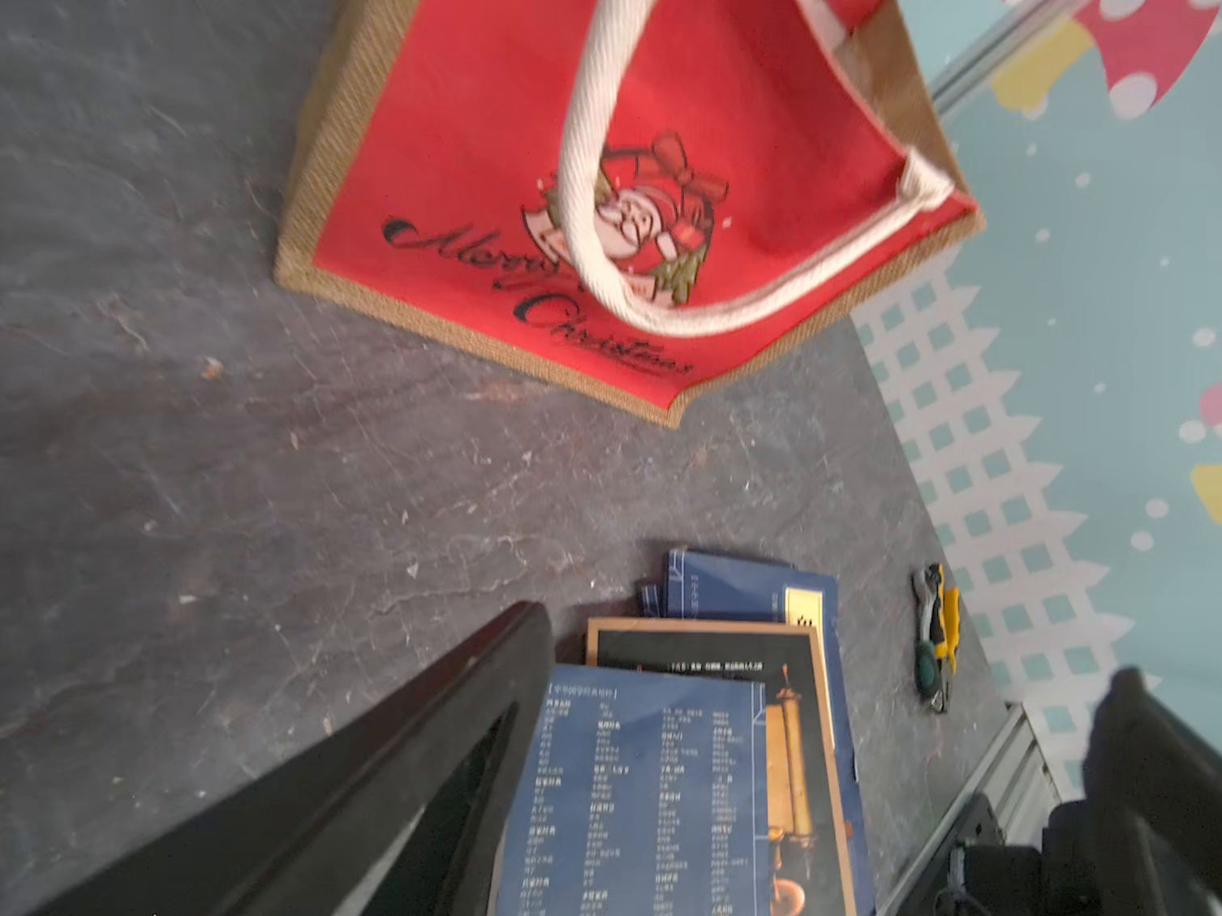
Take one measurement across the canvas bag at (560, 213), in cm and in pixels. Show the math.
Physical size ≈ 31.4 cm
Endpoints: (284, 213), (978, 213)
Size in pixels = 978 − 284 = 694 px
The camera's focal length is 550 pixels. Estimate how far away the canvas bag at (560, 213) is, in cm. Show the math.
Distance = focal length × physical size ÷ size in pixels = 550 × 31.4 ÷ 694 = 24.9 cm
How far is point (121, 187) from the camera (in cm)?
24.2
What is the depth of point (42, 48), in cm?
23.6
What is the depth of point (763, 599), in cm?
38.0
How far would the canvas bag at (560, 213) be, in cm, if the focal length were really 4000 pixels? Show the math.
Distance = focal length × physical size ÷ size in pixels = 4000 × 31.4 ÷ 694 = 181.0 cm
